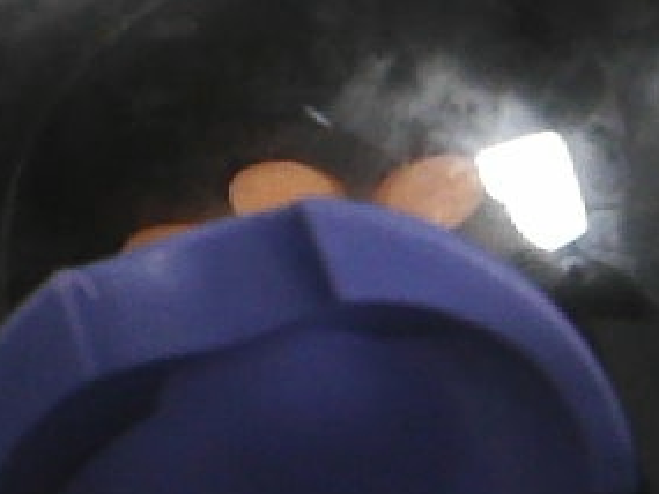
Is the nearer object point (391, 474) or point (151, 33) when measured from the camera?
point (391, 474)

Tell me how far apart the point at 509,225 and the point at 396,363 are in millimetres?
80

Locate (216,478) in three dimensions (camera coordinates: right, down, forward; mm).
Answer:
(-9, 17, 87)

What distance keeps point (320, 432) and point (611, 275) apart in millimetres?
88

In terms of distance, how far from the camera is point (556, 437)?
0.291 ft

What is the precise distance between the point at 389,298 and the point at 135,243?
8.5 centimetres

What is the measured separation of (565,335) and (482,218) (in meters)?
0.07

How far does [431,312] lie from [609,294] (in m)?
0.09

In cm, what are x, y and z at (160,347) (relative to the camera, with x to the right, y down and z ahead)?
(-1.2, 0.7, 8.3)

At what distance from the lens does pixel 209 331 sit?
8.4 cm

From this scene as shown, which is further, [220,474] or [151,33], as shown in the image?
[151,33]

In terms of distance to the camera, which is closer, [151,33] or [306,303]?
[306,303]

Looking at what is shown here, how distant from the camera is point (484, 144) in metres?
0.16

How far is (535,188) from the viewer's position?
16.3cm

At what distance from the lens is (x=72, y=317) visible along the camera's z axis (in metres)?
0.08

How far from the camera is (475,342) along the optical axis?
0.09 metres

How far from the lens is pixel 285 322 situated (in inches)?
3.31

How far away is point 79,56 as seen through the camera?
0.16 metres

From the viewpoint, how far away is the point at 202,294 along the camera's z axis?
8.4 centimetres

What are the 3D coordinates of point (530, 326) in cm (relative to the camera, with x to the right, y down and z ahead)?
(1.5, 0.6, 8.6)
